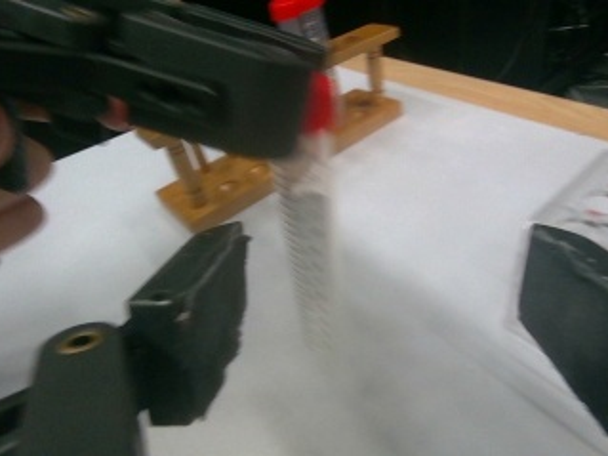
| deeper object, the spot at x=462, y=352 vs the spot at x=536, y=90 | spot at x=536, y=90 |
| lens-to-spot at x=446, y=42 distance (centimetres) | 146.2 |
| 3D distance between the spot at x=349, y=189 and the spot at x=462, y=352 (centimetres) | 16.6 |
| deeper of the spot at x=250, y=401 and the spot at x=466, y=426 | spot at x=250, y=401 |
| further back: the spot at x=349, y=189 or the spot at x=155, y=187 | spot at x=155, y=187 |
